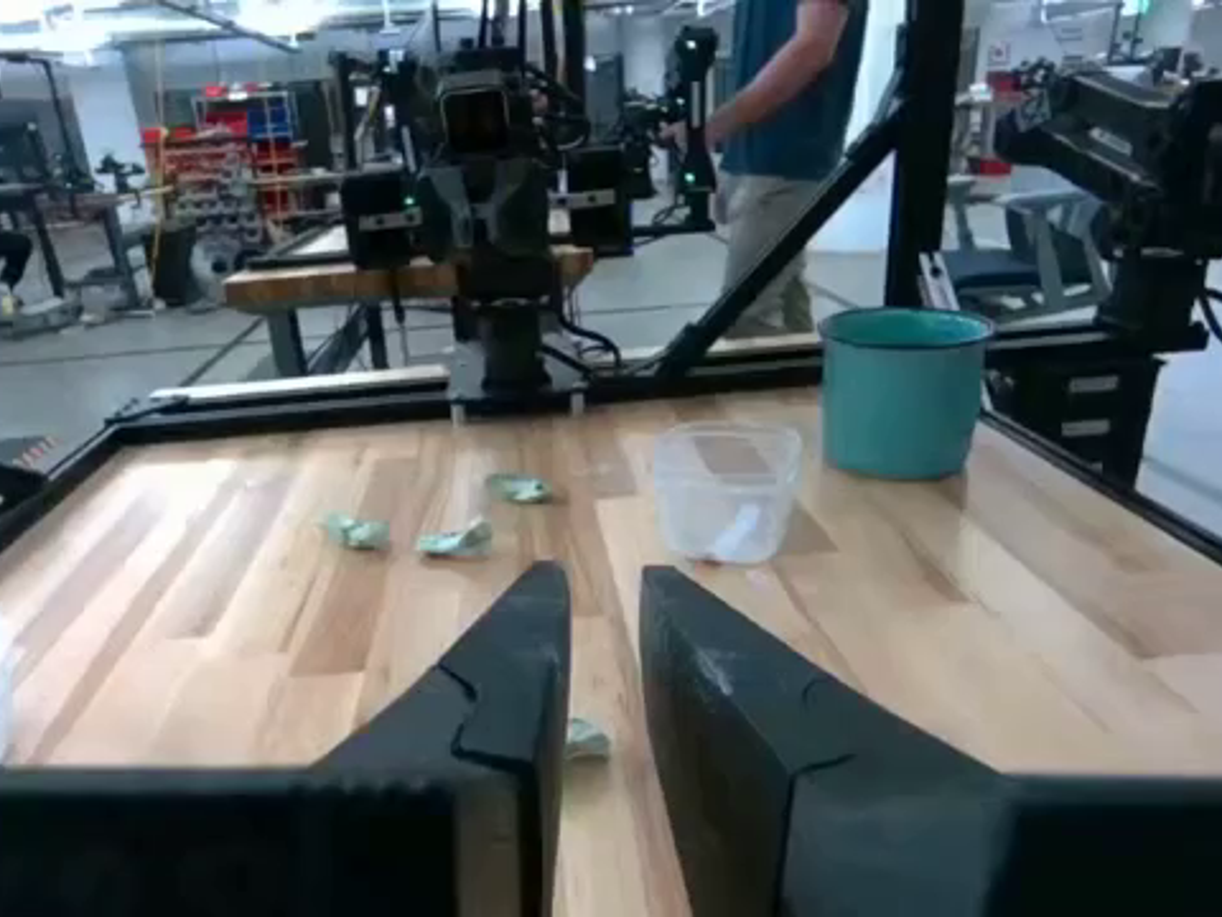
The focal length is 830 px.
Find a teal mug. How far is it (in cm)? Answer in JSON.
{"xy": [902, 352], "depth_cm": 51.9}
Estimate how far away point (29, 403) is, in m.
3.411
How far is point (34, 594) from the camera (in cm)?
50.4
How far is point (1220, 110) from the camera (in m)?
0.557
